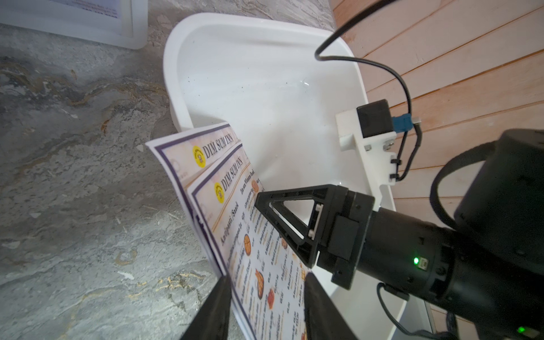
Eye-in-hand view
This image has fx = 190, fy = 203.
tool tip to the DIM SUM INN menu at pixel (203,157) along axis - 46 millimeters
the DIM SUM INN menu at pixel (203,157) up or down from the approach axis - up
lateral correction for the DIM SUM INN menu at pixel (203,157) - left
